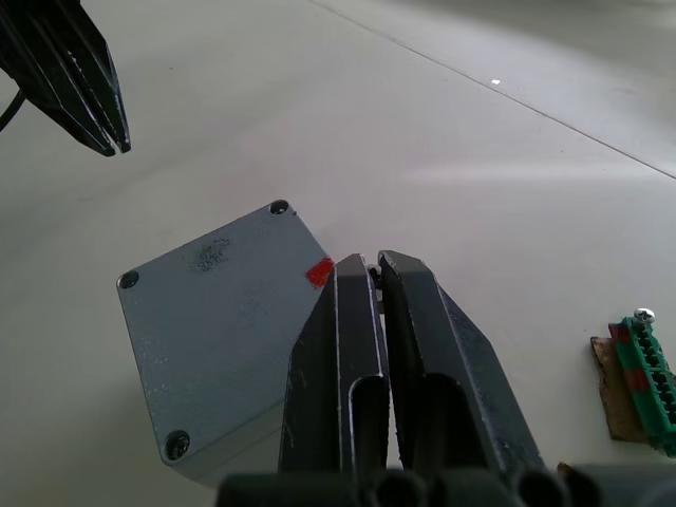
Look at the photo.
Q: dist point (80, 118) to point (213, 345)? I need it in meters.
A: Point (80, 118) and point (213, 345) are 0.103 metres apart.
Q: Would you say point (268, 320) lies more than 0.3 metres from where the camera is? Yes or no?
A: no
Q: the depth at point (173, 332)? I need it in meters.
A: The z-distance from the camera to point (173, 332) is 0.126 metres.
Q: Need the camera-distance difference: point (80, 118) minus point (213, 345). I need it in meters.
A: From the viewpoint, point (80, 118) is farther than point (213, 345) by approximately 0.032 metres.
